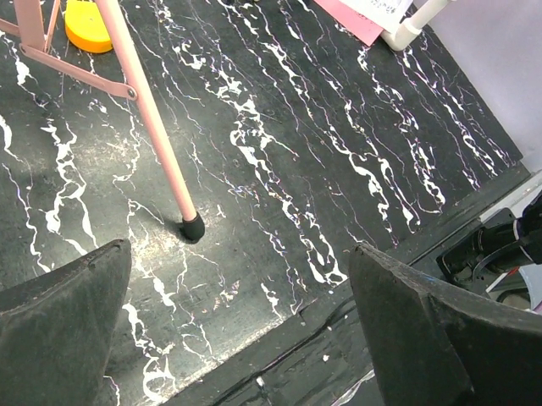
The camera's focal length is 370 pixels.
The distance from the camera to the spot at pixel (47, 74) comes out to 36.1 cm.
Seen from the camera, the spot at pixel (192, 339) lies at a depth of 32.9 cm.
In this image, the depth of the spot at pixel (126, 18) is roughly 43.1 cm.
The picture puts the spot at pixel (235, 261) at a depth of 37.7 cm.
The spot at pixel (192, 339) and the spot at pixel (126, 18) sit about 37.8 cm from each other.
From the lens, the spot at pixel (239, 157) is about 42.6 cm away.
The real-world distance between the spot at pixel (177, 257) and the spot at pixel (540, 80) is approximately 69.3 cm.
